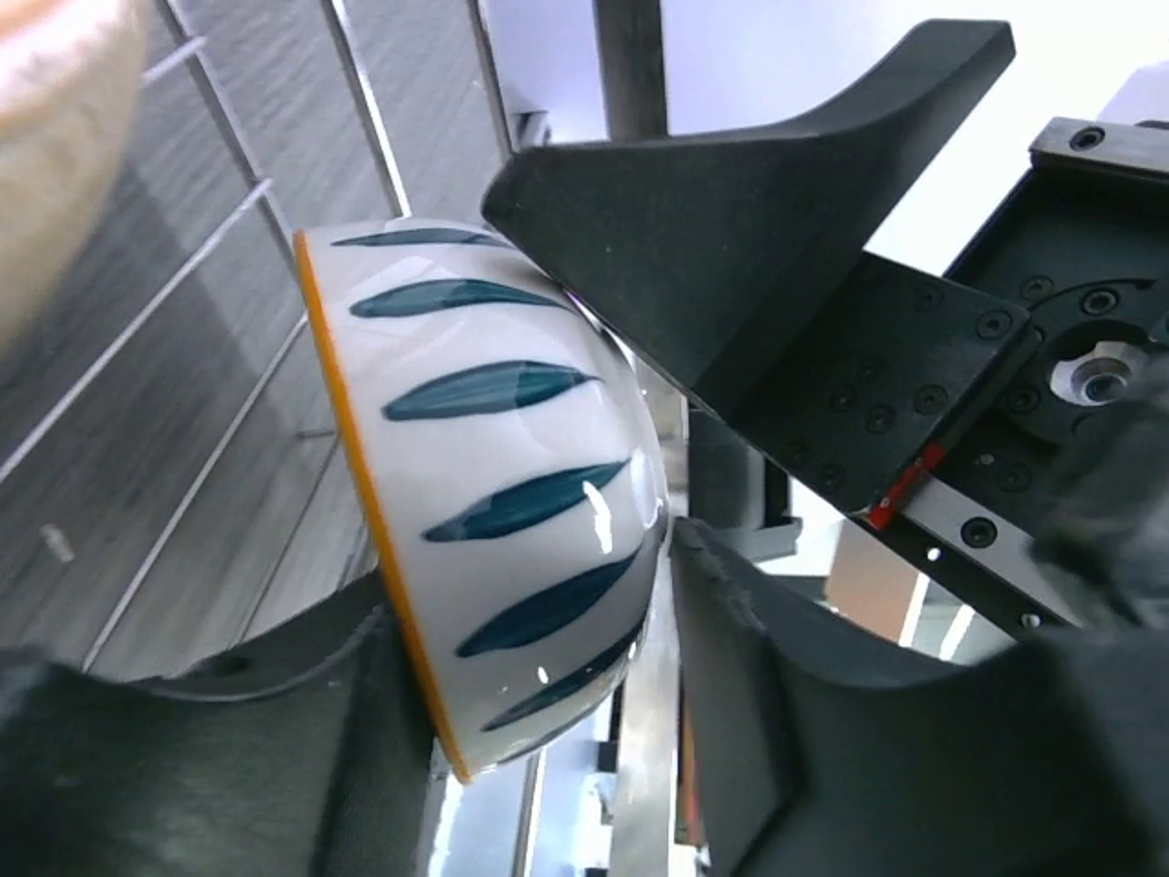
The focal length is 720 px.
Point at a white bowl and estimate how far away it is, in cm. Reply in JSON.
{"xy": [494, 415], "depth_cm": 9.9}
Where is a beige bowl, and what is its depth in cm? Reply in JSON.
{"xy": [70, 53], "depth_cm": 13.8}
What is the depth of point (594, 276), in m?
0.124
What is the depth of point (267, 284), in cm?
20.2
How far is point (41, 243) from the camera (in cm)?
13.2
